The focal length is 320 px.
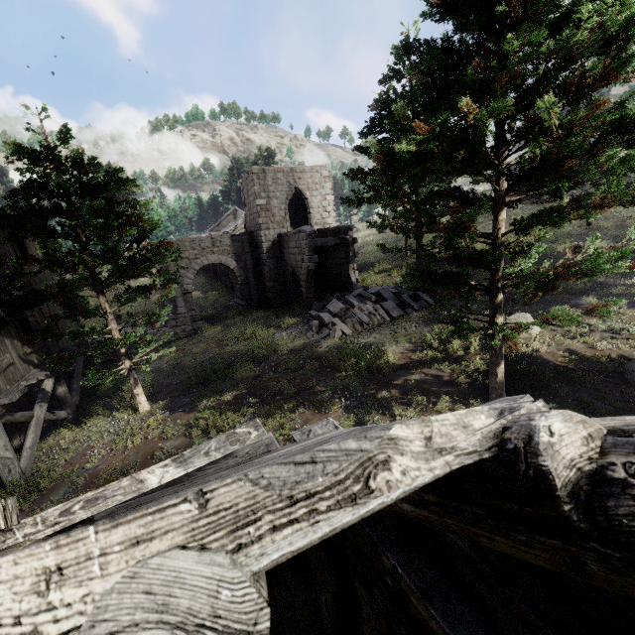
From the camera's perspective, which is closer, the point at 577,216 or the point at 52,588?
the point at 52,588

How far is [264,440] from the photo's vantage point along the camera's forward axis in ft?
9.12

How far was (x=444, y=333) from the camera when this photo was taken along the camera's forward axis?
35.9 ft

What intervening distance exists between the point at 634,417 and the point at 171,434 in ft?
35.6

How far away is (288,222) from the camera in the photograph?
23172 millimetres

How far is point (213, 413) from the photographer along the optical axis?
10.1 m

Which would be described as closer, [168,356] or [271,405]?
[271,405]

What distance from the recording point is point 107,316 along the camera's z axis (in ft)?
34.2

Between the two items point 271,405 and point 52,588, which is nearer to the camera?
point 52,588

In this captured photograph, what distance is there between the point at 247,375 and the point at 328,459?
479 inches

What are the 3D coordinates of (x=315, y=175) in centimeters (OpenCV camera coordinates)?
(-18, -1048, 2336)

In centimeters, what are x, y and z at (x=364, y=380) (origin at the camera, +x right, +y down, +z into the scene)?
(145, 194, 977)

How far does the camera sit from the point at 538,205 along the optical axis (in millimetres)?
33312

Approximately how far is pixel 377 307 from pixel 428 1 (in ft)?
33.9

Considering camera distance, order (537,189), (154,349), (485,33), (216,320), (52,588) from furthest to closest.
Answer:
(216,320) > (154,349) > (537,189) > (485,33) > (52,588)

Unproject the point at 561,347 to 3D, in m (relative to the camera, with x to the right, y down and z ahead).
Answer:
(7.31, 0.91, 9.53)

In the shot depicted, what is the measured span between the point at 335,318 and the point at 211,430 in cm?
739

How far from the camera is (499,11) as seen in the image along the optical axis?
4.79m

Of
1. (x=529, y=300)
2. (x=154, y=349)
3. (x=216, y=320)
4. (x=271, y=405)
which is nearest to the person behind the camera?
(x=529, y=300)

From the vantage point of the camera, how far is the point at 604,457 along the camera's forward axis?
0.74m

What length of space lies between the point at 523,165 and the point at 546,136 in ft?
4.00

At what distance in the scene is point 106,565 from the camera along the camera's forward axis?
516 mm

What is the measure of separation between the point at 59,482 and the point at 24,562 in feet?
39.2
